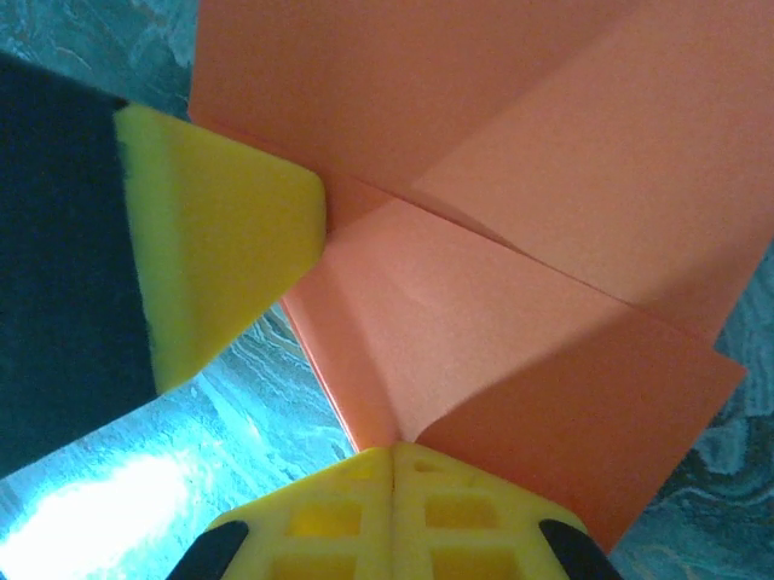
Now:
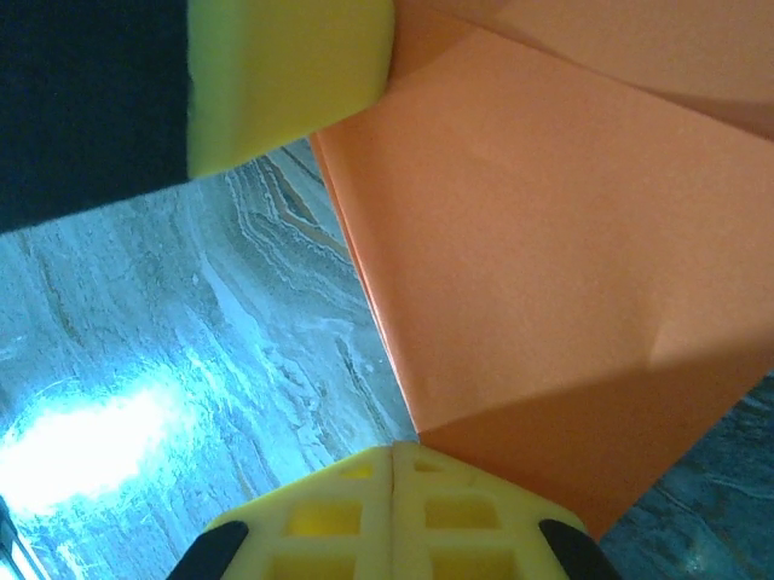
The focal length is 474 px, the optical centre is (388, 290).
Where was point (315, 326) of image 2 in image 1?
[311, 434]
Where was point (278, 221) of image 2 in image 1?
[265, 342]
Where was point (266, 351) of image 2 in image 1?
[269, 455]
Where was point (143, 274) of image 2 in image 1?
hidden
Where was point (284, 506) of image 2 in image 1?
on the gripper
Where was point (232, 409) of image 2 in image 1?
hidden
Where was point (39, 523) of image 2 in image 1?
out of view
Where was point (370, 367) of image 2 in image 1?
hidden
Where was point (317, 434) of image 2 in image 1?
hidden
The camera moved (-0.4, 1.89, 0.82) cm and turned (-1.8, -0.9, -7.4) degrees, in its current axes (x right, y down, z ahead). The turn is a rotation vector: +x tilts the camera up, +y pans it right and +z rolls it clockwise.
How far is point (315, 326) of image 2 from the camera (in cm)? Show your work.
Match in image 1: (311, 434)
Lens distortion: small
Without the rotation = (311, 434) rotated by (1.8, 0.9, 7.4) degrees = (303, 407)
Disparity in y = 407 - 326 = 81 px
Pixels from centre = 407 - 290 = 117 px
Depth = (focal length * move down - pixels from centre * move ahead) / disparity = (474 * 1.89 - 117 * 0.82) / 81 = (895.86 - 95.94) / 81 = 799.92 / 81 = 9.9 cm
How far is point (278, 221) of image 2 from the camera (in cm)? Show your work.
Match in image 1: (265, 342)
Lens distortion: small
Without the rotation = (265, 342) rotated by (1.8, 0.9, 7.4) degrees = (269, 311)
Disparity in y = 311 - 221 = 90 px
Pixels from centre = 311 - 290 = 21 px
Depth = (focal length * move down - pixels from centre * move ahead) / disparity = (474 * 1.89 - 21 * 0.82) / 90 = (895.86 - 17.22) / 90 = 878.64 / 90 = 9.8 cm
